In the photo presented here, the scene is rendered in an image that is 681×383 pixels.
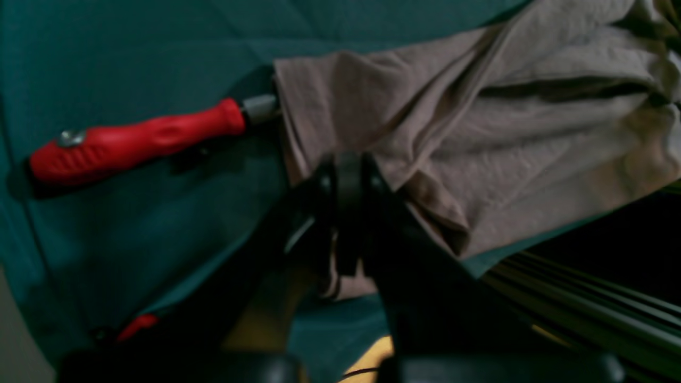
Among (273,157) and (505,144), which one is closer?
(273,157)

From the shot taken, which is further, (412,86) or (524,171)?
(524,171)

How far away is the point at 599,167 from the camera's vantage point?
25.4 centimetres

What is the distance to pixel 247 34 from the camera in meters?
0.139

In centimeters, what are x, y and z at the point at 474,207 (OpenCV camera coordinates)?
(8.8, 0.9, 19.8)

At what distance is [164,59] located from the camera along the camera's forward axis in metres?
0.128

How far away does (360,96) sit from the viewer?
149 millimetres

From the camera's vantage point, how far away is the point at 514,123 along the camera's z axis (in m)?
0.205

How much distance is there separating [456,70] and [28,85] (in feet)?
0.655

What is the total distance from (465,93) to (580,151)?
0.470 feet

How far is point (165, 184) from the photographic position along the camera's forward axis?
0.447 ft

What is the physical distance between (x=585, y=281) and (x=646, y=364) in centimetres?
9.3

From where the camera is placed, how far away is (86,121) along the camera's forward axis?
0.397 ft

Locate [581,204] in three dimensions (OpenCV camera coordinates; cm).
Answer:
(21.1, 0.9, 25.6)

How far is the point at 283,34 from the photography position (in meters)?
0.146

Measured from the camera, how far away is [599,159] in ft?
0.811

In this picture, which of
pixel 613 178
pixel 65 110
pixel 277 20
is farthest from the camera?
pixel 613 178

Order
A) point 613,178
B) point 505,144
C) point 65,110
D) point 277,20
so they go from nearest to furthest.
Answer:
1. point 65,110
2. point 277,20
3. point 505,144
4. point 613,178

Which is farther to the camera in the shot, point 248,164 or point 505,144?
point 505,144

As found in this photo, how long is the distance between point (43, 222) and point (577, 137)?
341mm

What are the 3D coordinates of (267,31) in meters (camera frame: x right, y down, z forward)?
(-0.039, -0.081, 0.143)

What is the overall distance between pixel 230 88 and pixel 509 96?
187mm

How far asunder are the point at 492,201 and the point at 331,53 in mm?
144
